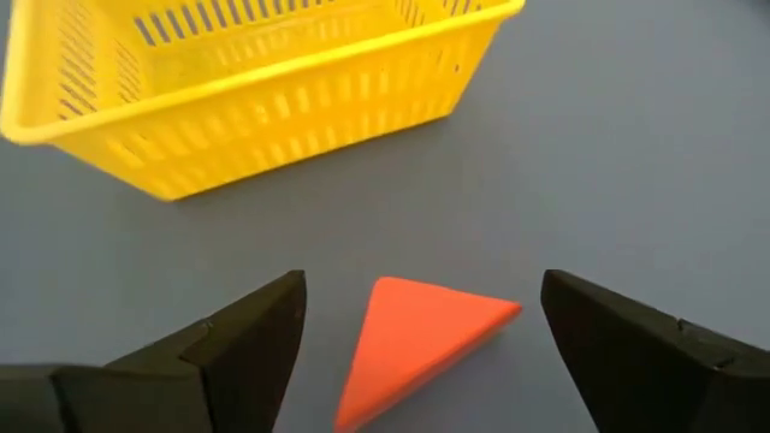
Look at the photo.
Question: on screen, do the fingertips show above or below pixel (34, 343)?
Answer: The fingertips appear above pixel (34, 343) in the frame.

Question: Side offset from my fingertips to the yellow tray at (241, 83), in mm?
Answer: For the fingers to line up with the yellow tray at (241, 83), the hand should shift 50mm to the left.

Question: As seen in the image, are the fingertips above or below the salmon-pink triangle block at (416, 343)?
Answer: In the image, the fingertips are above the salmon-pink triangle block at (416, 343).

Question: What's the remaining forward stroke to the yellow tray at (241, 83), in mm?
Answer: Looking down the gripper's axis, the fingertips are behind the yellow tray at (241, 83) by 17mm.

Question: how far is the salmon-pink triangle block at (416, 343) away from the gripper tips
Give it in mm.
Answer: The Euclidean distance from the gripper fingertips to the salmon-pink triangle block at (416, 343) is 17mm.

